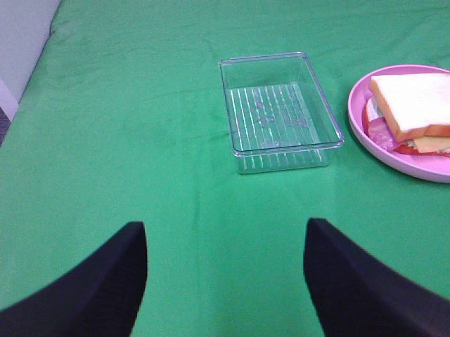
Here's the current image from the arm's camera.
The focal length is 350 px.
**Question:** What's the left-right separation from the fingertips to the plate at [368, 133]? Report lengths in cm. Tell me briefly.
**Answer:** Looks like 19.6 cm right.

**Question:** Before grasping the stacked bread at [410, 103], does the gripper need to go left?
**Answer:** no

**Question:** After going 20 cm forward, am I still short of the stacked bread at [410, 103]?
**Answer:** yes

